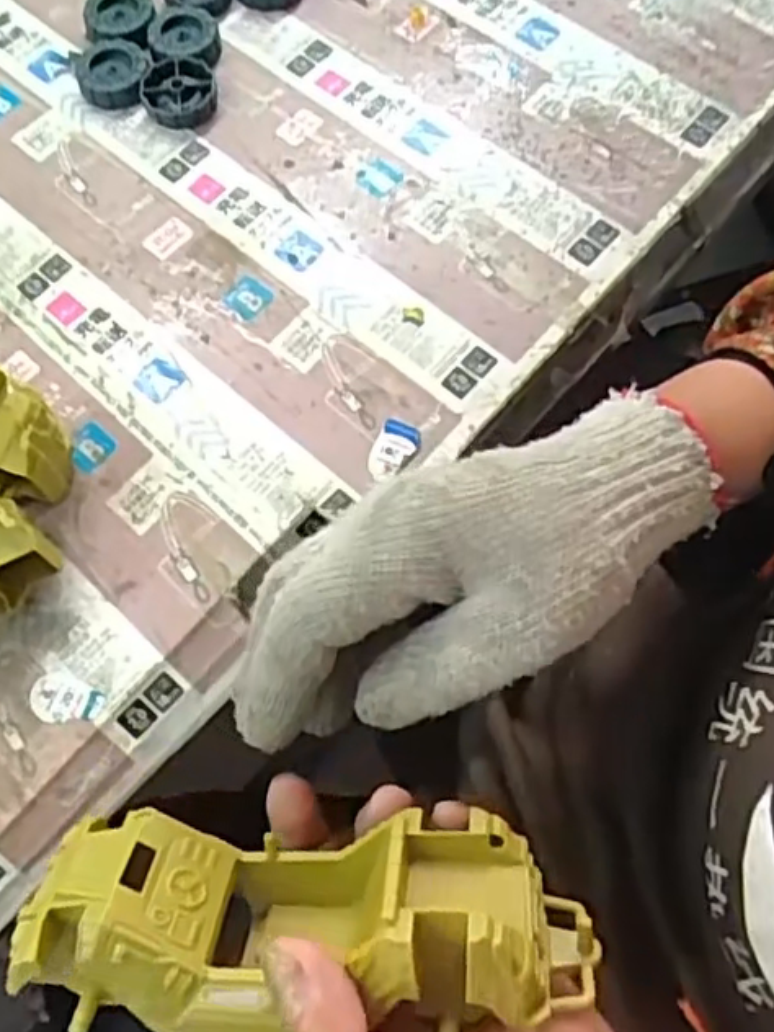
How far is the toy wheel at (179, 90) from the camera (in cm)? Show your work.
Edge pixels: (139, 94), (217, 94)
True size: about 4.1 cm
Apparent size = 217 - 139 = 78 px
Focal length: about 920 px
Distance = focal length * true size / apparent size = 920 * 4.1 / 78 = 48.4 cm
